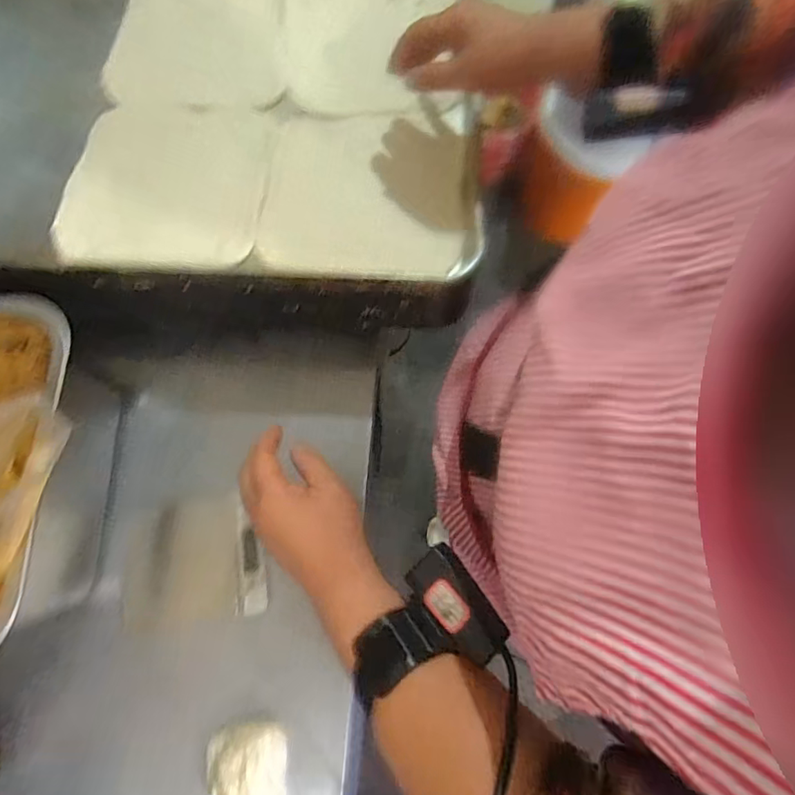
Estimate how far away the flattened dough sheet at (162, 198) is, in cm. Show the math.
Endpoints: (64, 188), (265, 188)
Real span ≈ 18.9 cm
Span in pixels = 265 − 64 = 201 px
Focal length ≈ 530 px
Distance = focal length × real span / span in pixels = 530 × 18.9 / 201 = 49.8 cm
